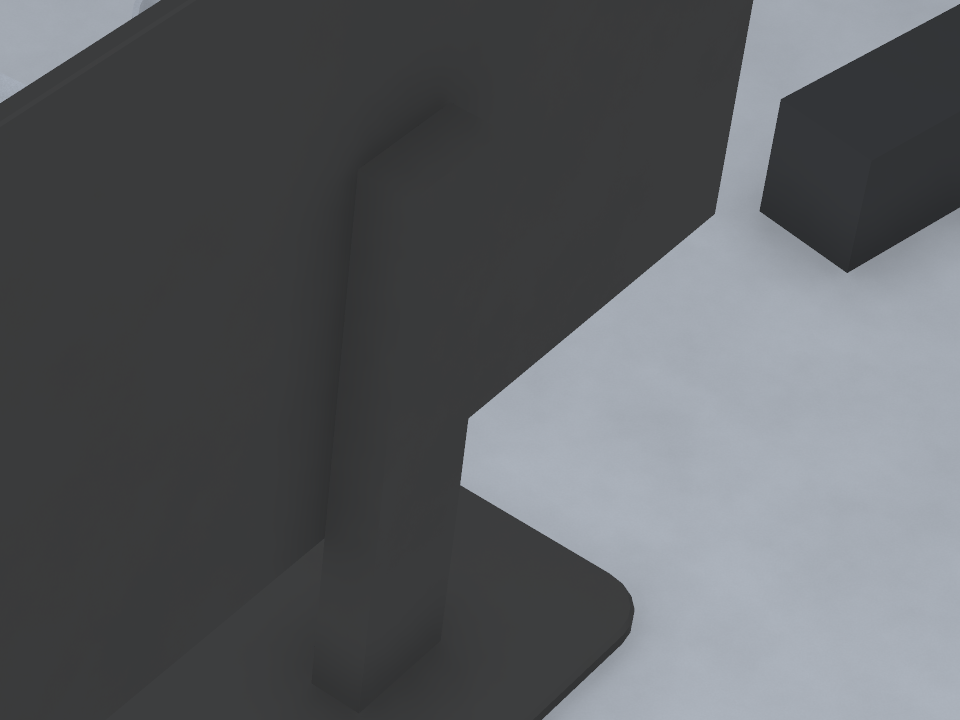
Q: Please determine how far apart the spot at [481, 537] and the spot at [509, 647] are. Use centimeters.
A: The direct distance between the spot at [481, 537] and the spot at [509, 647] works out to 7 cm.
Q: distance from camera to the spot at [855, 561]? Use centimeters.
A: In this image, the depth of the spot at [855, 561] is roughly 151 cm.
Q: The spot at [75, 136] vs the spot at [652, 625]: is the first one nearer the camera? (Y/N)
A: Y
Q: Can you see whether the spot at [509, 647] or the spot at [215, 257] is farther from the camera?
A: Comparing the spot at [215, 257] and the spot at [509, 647], the more distant object is the spot at [509, 647].
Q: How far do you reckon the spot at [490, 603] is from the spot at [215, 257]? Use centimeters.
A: In the real scene, the spot at [490, 603] and the spot at [215, 257] are separated by 32 cm, point to point.
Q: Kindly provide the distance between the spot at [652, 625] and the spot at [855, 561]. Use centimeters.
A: Going straight from the spot at [652, 625] to the spot at [855, 561] covers 10 cm.
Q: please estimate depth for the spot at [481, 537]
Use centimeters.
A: Looking through the camera, the spot at [481, 537] is about 149 cm away.
